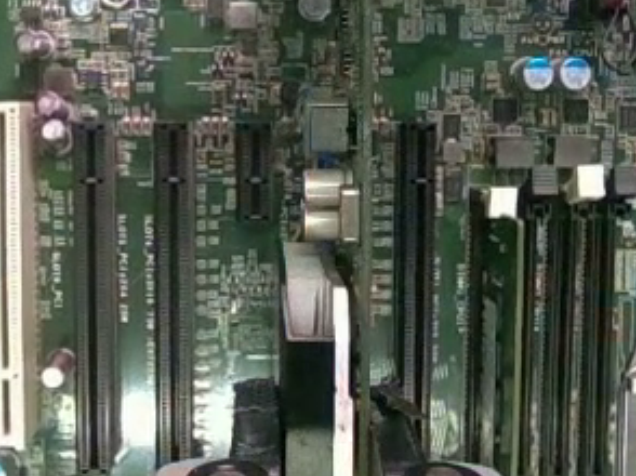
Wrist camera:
Query: Need depth of the green motherboard located at (152, 91) from the camera. Use m.
Result: 0.214 metres, roughly.
Query: Taking depth into account, what's the distance between pixel (598, 314) and the green motherboard located at (152, 91) (m)?
Result: About 0.129 metres, straight-line.
Query: Please report the distance between the lens and pixel (126, 284). Use m.
Result: 0.221 metres, roughly.
Query: Please report the distance between the lens and pixel (195, 234). Use m.
Result: Pixel (195, 234) sits about 0.221 metres away.
Query: depth from camera for pixel (85, 334)
Use m.
Result: I'd estimate 0.220 metres.
Query: Can you tell how far pixel (429, 22) is from the camera (m)?
Result: 0.216 metres.
